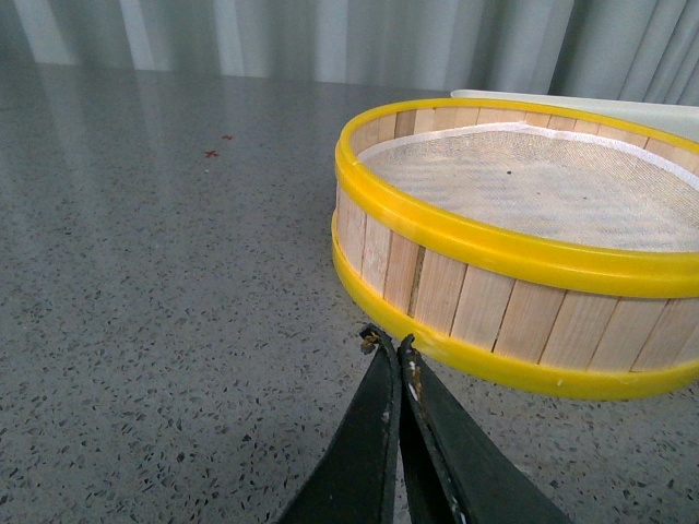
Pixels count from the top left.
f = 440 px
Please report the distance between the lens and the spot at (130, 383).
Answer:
169 millimeters
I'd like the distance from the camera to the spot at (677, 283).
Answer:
144 millimeters
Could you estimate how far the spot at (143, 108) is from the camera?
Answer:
505 millimeters
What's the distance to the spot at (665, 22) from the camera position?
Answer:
585 millimeters
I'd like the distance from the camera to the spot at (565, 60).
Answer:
659 millimeters
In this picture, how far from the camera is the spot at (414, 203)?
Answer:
166 millimeters
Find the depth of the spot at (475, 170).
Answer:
301 millimeters
